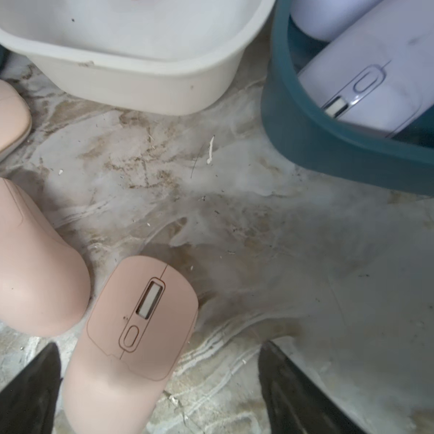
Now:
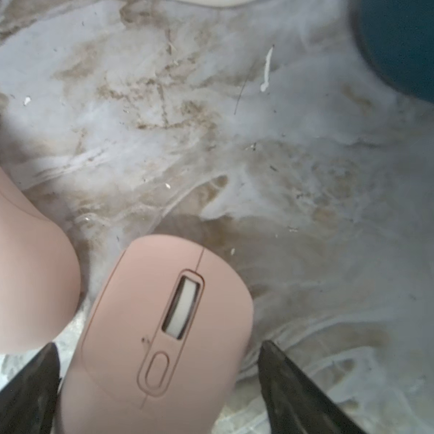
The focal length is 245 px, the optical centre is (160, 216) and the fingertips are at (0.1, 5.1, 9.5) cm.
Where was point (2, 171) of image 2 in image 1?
[43, 216]
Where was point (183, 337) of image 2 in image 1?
[149, 317]
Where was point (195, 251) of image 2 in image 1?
[161, 266]
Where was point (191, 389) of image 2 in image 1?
[153, 350]
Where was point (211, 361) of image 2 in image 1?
[167, 333]
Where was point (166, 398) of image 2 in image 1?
[135, 353]
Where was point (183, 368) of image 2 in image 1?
[147, 335]
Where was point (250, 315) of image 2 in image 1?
[196, 306]
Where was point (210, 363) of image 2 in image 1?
[166, 335]
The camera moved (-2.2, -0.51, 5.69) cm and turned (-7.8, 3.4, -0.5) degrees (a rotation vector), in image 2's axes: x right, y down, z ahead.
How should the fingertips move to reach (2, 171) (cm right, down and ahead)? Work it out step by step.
Match in image 1: (43, 216)
Lens distortion: small
Corrected for the turn = (43, 216) rotated by (7.8, -3.4, 0.5) degrees = (23, 181)
Shift in x = 23 - 2 = 21 px
Pixels from centre = 23 - 160 = -137 px
Depth = (focal length * move right - pixels from centre * move ahead) / shift = (245 * (-2.2) - (-137) * 5.69) / 21 = (-539 - (-779.53)) / 21 = 240.53 / 21 = 11.5 cm
Right of the camera = (x - centre x) * depth / focal length = (2 - 160) * 11.5 / 245 = -7.4 cm
Down from the camera = (y - centre y) * depth / focal length = (171 - 216) * 11.5 / 245 = -2.1 cm
From the fingertips = (right, down, depth) - fingertips = (-7.4, -2.1, 11.5) - (0.1, 5.1, 9.5) = (-7.5, -7.2, 2.0) cm
Would the fingertips close on that exact spot? no
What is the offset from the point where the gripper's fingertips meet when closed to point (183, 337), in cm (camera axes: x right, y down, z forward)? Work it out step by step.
Match in image 1: (149, 317)
Lens distortion: small
Corrected for the turn = (149, 317) rotated by (7.8, -3.4, 0.5) degrees = (134, 280)
Shift in y = 280 - 337 = -57 px
Pixels from centre = 280 - 216 = 64 px
Depth = (focal length * move down - pixels from centre * move ahead) / shift = (245 * (-0.51) - 64 * 5.69) / (-57) = (-124.95 - 364.16) / (-57) = -489.11 / (-57) = 8.6 cm
Right of the camera ≈ 0.8 cm
Down from the camera ≈ 3.9 cm
From the fingertips = (right, down, depth) - fingertips = (0.8, 3.9, 8.6) - (0.1, 5.1, 9.5) = (0.7, -1.2, -0.9) cm
Would the fingertips close on that exact spot? maybe
